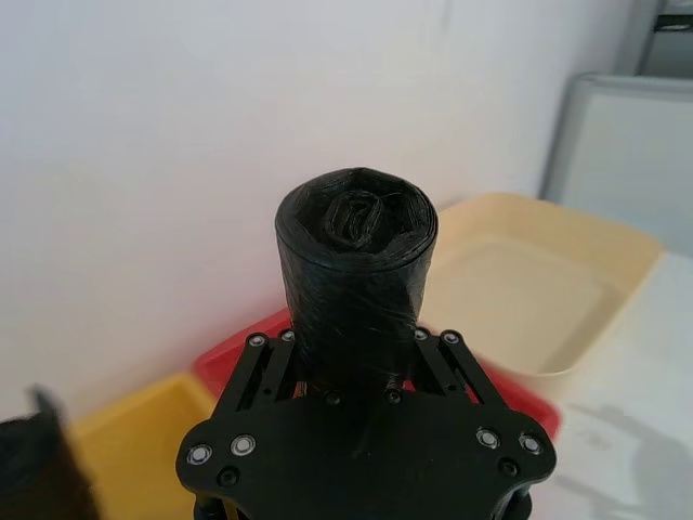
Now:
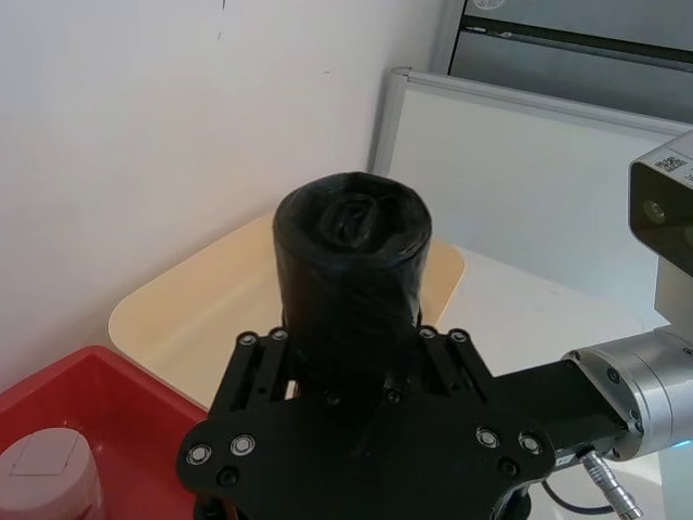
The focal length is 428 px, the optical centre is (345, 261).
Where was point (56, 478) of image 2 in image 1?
hidden
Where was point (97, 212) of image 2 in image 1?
hidden
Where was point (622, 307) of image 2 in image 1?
out of view
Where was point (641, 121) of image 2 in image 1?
out of view
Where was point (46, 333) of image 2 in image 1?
hidden
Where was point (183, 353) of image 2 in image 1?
hidden
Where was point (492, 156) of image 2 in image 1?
out of view
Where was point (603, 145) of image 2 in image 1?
out of view
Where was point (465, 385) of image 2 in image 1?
on the gripper
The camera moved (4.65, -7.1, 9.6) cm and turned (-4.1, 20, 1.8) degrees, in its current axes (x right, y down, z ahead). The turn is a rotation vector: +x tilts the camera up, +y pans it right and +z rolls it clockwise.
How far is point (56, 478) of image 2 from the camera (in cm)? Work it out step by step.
Same point in image 1: hidden, so can't triangulate
Depth by eye ≈ 23.8 cm
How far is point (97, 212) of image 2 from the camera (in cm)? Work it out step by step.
Same point in image 1: hidden, so can't triangulate
Depth by eye ≈ 35.0 cm
